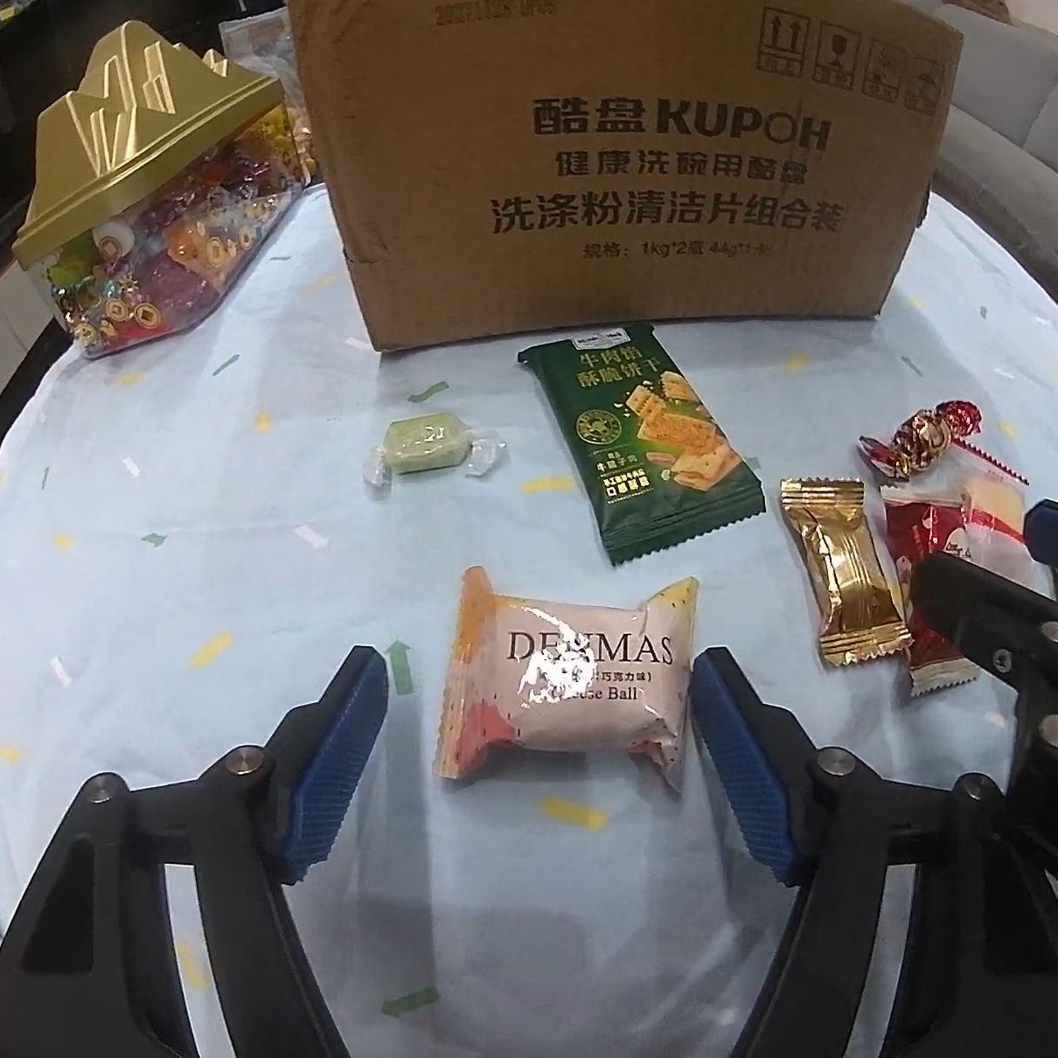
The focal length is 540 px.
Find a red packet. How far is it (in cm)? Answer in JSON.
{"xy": [920, 523], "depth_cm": 13.2}
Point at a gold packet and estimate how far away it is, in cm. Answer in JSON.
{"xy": [861, 625], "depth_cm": 12.6}
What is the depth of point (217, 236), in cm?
23.3
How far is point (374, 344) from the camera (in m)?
0.195
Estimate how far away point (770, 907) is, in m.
0.093
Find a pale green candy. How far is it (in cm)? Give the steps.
Position in the image: (429, 440)
Edge pixels: (383, 448), (469, 436)
Span in the image = sqrt((469 - 383)**2 + (448 - 436)**2) = 87 px
Physical span ~ 2.8 cm
Depth = focal length * physical span / span in the image = 540 * 2.8 / 87 = 17.4 cm
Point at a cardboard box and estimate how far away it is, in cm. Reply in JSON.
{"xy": [555, 132], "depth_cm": 13.3}
